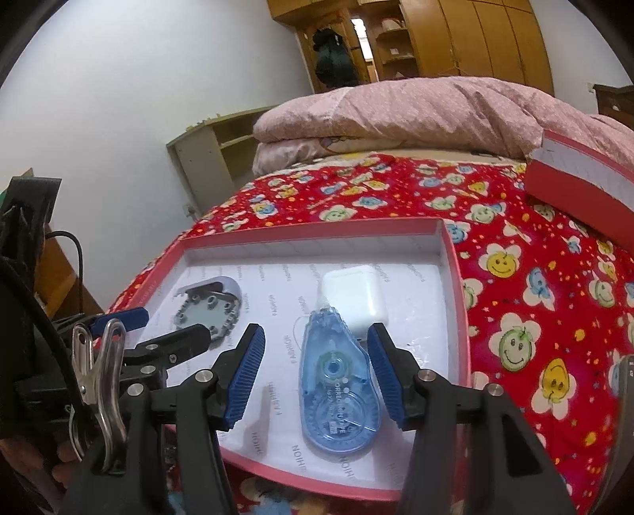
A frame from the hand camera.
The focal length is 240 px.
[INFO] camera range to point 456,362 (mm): 104
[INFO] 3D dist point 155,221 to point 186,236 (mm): 1104
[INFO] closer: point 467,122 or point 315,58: point 467,122
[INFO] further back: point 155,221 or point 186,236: point 155,221
